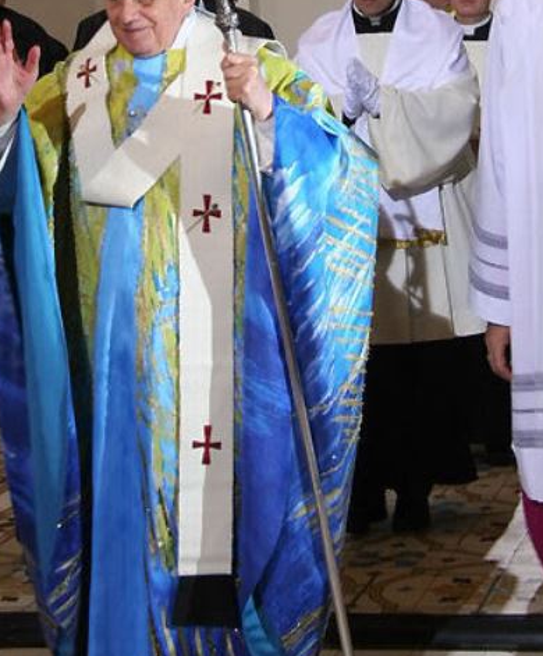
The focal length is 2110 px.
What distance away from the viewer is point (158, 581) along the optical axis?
4.76m

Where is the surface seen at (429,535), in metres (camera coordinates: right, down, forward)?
(0.52, 0.68, 6.97)

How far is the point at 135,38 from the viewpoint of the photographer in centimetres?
474

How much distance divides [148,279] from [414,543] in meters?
2.36

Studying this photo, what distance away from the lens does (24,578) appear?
675 centimetres

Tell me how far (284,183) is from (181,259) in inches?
14.0

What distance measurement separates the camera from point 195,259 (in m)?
4.79

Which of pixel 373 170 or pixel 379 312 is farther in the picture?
pixel 379 312

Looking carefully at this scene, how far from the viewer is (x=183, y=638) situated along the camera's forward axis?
15.5ft

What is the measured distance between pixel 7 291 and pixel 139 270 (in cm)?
31

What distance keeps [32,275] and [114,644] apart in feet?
2.82

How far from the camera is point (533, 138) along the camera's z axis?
14.5ft

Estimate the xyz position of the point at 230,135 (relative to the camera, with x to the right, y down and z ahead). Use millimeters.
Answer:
(-93, -437, 4804)

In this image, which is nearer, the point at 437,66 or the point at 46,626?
the point at 46,626

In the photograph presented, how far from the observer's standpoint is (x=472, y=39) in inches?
323

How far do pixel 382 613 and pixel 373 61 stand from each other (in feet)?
6.21

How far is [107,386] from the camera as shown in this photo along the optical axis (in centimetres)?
478

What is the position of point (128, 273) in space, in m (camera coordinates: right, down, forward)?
(-0.32, -0.12, 4.74)

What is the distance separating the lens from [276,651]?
4770mm

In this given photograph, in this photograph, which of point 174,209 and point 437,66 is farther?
point 437,66

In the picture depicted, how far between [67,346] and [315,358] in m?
0.59
